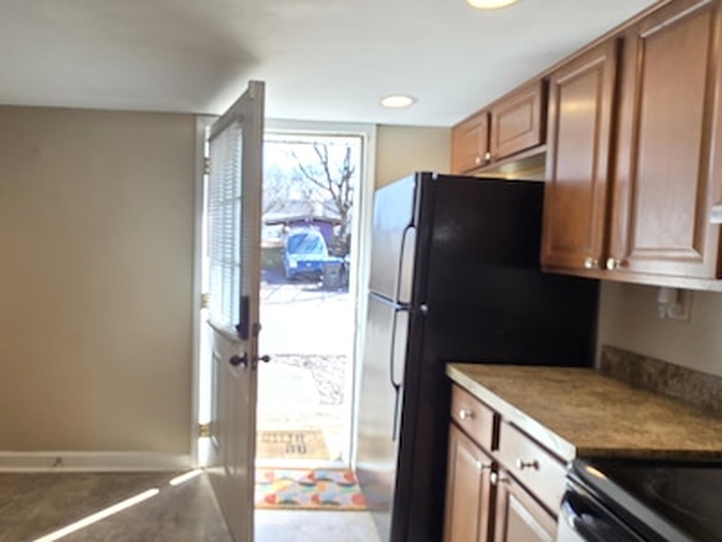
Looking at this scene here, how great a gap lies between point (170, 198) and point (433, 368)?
181 cm

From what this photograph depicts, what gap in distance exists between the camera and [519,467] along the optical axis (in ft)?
5.19

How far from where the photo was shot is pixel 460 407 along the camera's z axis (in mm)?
1989

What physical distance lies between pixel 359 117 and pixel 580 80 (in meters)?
1.31

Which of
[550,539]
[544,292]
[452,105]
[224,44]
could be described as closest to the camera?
[550,539]

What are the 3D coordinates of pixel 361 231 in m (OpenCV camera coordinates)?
(-0.02, -0.25, 3.10)

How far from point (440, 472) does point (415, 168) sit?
1.78m

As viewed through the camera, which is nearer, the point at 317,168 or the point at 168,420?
the point at 168,420

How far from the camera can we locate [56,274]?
2663mm

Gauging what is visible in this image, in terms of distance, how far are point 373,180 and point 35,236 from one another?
208 cm

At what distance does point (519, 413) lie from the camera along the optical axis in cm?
156

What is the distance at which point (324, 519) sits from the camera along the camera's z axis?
2531 millimetres

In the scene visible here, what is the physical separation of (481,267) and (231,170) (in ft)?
4.02

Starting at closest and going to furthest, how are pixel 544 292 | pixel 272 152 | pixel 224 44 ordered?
pixel 224 44, pixel 544 292, pixel 272 152

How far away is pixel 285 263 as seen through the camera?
3787 mm

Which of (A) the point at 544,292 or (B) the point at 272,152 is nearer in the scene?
(A) the point at 544,292

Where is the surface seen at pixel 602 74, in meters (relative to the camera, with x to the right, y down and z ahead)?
(0.79, -0.66, 1.77)

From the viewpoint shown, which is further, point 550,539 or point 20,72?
point 20,72

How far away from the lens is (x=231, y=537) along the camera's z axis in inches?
88.8

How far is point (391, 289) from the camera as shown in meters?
2.30

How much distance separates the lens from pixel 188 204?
280 cm

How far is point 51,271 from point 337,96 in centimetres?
196

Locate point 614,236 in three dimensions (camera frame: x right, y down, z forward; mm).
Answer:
(801, -112, 1717)
